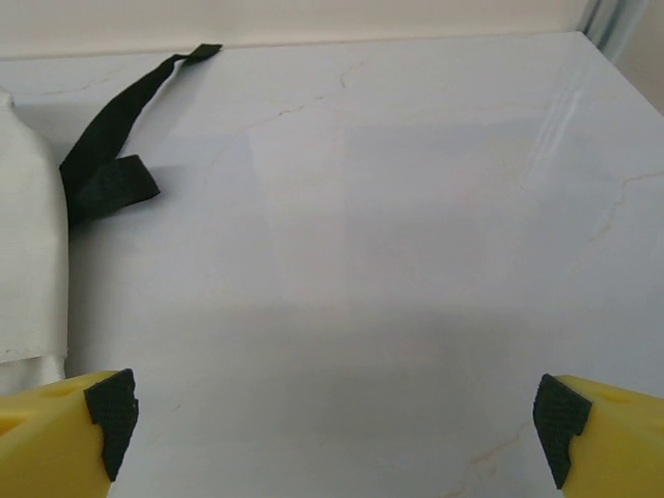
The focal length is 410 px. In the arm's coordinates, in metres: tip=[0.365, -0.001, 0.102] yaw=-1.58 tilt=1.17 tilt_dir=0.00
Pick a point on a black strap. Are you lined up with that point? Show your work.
Black strap: pixel (102, 184)
Spot straight below the gripper: (338, 476)
Gap right in the picture: about -0.136 m
Gap up in the picture: about 0.146 m
Picture right, in the arm's axes = (cos(yaw), sin(yaw)) = (cos(-1.58), sin(-1.58)) = (-0.009, -1.000)
Picture up, in the arm's axes = (-sin(yaw), cos(yaw)) = (1.000, -0.009)
Move = gap right * picture right + gap up * picture up = -0.136 * (-0.009, -1.000) + 0.146 * (1.000, -0.009) = (0.147, 0.135) m
New position = tip + move = (0.365, -0.001) + (0.147, 0.135) = (0.512, 0.134) m
Distance to move = sqrt(0.147^2 + 0.135^2) = 0.200 m
Lined up (within 0.02 m)? 0.200 >= 0.02, so no
